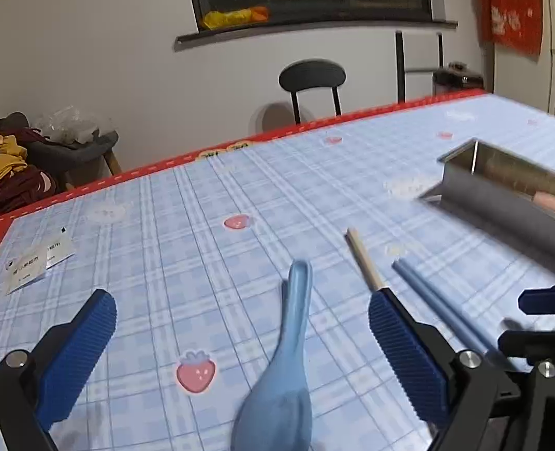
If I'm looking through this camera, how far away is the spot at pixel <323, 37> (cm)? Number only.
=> 116.4
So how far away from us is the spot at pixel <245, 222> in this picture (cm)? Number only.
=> 30.2
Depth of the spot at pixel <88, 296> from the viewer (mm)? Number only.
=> 232
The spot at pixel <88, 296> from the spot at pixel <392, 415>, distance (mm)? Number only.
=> 242
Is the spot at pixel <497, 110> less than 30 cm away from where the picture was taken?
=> No.
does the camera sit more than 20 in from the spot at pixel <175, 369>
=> No.
